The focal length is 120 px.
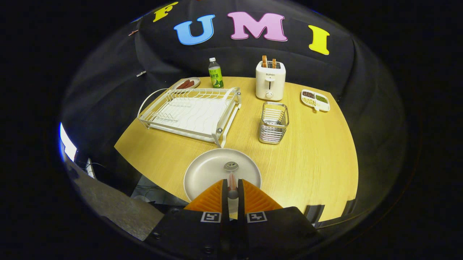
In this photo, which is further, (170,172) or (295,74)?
(295,74)

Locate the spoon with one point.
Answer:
(231, 169)

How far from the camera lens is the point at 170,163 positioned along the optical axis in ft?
1.059

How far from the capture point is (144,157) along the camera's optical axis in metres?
0.342

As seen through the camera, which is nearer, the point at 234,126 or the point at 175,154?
the point at 175,154

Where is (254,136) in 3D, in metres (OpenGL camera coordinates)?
(0.060, -0.007, -0.362)

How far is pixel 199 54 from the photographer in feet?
2.016

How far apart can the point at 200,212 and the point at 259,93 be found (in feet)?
1.630

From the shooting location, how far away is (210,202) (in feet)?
0.287

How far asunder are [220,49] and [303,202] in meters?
0.928

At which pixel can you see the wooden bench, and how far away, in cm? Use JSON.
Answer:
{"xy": [318, 155], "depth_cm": 28.6}

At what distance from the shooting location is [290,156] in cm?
29.9

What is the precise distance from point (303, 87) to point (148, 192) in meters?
1.694

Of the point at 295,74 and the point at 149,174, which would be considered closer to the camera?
the point at 149,174

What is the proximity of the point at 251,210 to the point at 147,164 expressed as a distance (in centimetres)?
40.7

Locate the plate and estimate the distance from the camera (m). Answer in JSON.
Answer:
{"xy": [203, 173], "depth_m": 0.278}

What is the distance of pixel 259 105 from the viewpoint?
1.519ft

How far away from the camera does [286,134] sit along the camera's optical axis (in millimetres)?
351

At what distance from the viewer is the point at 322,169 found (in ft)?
0.832

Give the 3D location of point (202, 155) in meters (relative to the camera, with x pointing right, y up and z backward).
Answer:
(-0.080, -0.061, -0.285)
